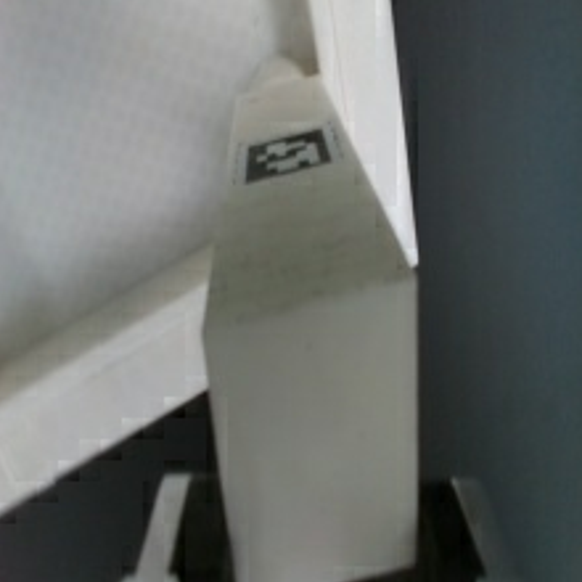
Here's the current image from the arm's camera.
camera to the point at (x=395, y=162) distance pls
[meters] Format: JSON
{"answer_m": 0.170}

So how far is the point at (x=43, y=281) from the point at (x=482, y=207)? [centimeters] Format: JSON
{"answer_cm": 21.3}

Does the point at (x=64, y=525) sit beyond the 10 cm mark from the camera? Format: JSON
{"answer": true}

